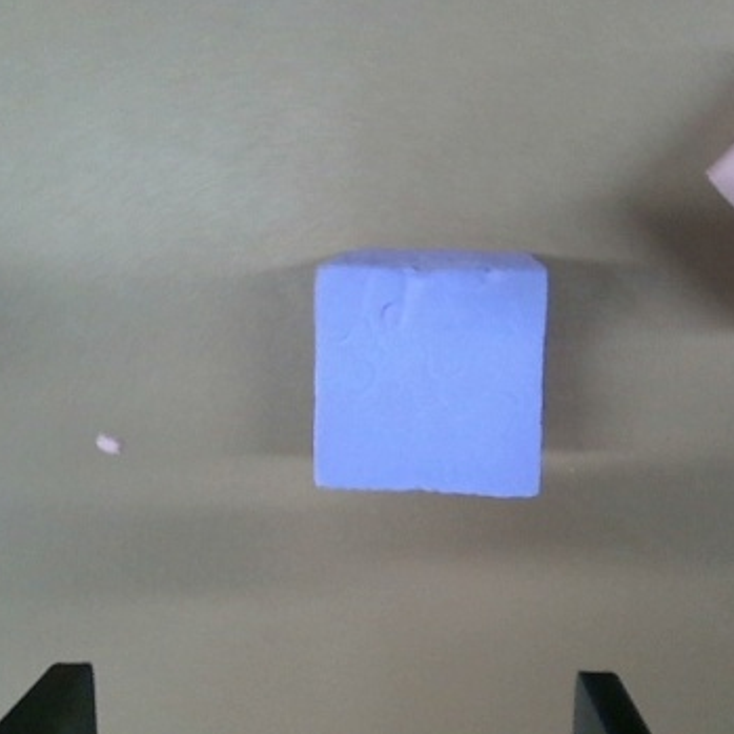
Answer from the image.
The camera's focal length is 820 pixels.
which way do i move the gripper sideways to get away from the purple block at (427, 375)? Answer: left
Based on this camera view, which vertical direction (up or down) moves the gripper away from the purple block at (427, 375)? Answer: down
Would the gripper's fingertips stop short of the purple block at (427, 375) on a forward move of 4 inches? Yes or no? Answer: no
